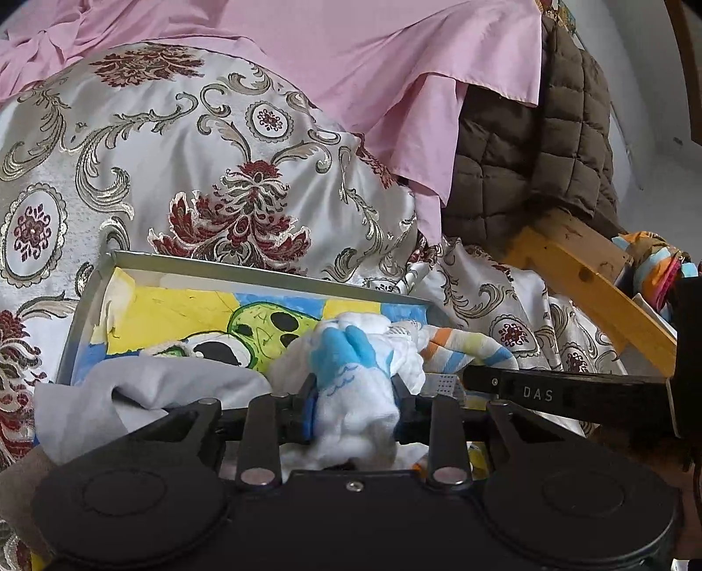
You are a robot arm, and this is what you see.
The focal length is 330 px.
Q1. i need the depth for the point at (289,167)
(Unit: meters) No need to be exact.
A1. 0.33 meters

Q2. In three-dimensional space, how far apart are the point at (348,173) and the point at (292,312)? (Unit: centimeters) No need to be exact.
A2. 20 centimeters

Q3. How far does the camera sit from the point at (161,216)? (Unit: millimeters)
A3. 247 millimeters

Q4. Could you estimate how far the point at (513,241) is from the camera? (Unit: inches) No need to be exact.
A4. 24 inches

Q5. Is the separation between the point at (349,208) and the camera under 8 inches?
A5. no

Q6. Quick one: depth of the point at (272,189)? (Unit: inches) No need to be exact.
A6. 12 inches

